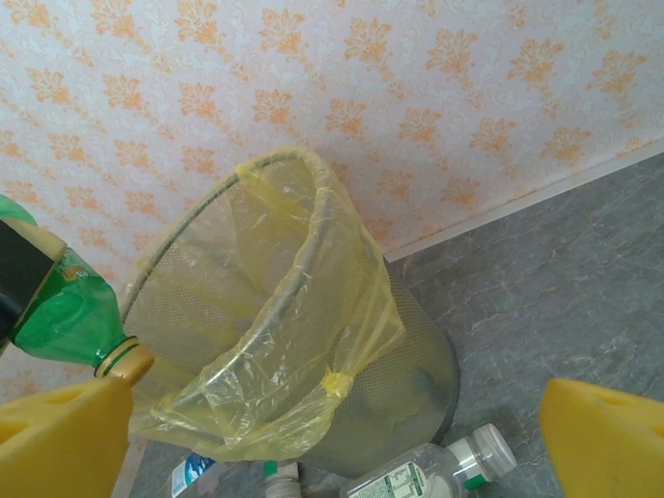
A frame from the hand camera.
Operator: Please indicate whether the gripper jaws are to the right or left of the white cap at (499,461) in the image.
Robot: Left.
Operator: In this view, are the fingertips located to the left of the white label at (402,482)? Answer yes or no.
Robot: Yes.
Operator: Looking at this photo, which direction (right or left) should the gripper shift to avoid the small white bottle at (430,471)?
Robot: Left.
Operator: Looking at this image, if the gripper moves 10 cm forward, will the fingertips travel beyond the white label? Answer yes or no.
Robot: No.
